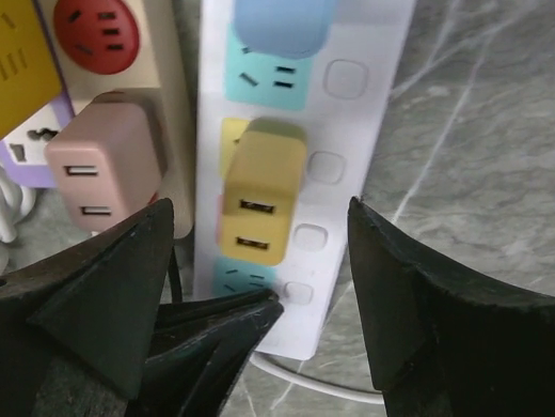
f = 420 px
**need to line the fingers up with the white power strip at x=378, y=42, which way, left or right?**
Right, as far as I can tell.

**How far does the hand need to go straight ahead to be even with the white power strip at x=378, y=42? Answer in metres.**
Approx. 0.053 m.

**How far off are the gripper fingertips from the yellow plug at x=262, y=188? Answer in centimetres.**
Looks like 1.0 cm.

